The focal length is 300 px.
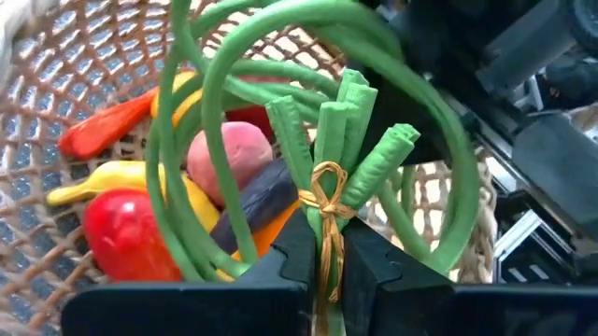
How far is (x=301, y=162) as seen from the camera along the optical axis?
3.80 inches

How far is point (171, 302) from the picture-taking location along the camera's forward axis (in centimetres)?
3.5

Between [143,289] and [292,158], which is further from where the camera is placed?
[292,158]

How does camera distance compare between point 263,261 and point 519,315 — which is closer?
point 519,315

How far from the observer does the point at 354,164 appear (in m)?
0.098

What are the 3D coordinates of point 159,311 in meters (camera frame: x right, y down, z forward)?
(-0.017, 0.017, 0.035)

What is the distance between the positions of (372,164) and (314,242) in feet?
0.100

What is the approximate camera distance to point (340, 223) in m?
0.089

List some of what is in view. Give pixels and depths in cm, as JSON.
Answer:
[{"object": "tied green bean stalks", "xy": [321, 140], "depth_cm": 9.3}]

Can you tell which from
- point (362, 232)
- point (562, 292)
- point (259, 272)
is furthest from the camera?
point (362, 232)

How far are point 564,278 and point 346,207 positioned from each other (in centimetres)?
79.9

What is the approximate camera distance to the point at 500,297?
35mm

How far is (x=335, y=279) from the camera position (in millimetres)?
87

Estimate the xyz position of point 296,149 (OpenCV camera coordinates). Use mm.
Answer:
(-1, -7, 96)

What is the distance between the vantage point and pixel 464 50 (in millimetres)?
124

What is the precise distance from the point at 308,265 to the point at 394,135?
48 mm

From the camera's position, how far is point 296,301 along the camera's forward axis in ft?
0.114
